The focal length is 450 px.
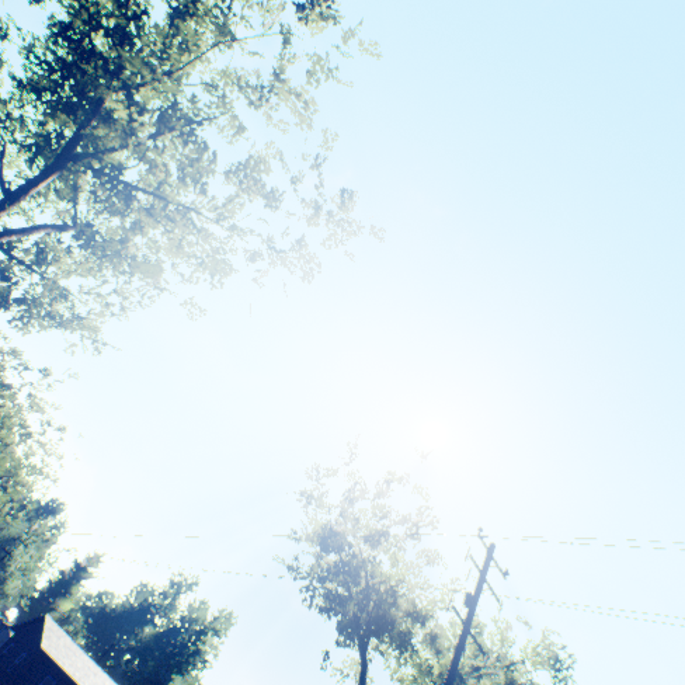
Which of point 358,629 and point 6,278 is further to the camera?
point 358,629

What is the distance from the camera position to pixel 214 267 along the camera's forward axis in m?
16.3

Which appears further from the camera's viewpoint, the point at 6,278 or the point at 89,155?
the point at 6,278

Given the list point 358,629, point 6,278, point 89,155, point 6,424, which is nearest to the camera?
point 89,155

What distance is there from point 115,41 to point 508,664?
32090 millimetres

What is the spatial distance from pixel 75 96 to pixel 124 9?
415 cm

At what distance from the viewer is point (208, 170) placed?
58.2 ft

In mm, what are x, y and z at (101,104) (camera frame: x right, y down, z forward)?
(-9043, -8872, 17369)

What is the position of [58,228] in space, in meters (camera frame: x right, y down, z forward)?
(-11.87, -4.71, 19.06)

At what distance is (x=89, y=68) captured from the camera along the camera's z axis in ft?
54.9

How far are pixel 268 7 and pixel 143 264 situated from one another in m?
9.80

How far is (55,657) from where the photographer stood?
125ft

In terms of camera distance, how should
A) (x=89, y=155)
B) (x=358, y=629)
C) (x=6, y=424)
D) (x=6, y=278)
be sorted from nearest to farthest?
(x=89, y=155) < (x=6, y=278) < (x=358, y=629) < (x=6, y=424)

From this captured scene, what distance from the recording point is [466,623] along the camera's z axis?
1235 cm

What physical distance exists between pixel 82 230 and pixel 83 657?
44.8 m

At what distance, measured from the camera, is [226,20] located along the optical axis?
16.1 m

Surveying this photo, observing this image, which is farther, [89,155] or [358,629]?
[358,629]

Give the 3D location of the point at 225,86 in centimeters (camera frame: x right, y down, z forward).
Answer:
(-390, -847, 1541)

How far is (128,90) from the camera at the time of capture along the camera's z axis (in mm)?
15307

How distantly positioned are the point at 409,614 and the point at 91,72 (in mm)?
25080

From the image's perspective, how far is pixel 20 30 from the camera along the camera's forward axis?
1903 centimetres

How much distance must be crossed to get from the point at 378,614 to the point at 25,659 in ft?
118

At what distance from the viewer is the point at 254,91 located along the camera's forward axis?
16.4 meters
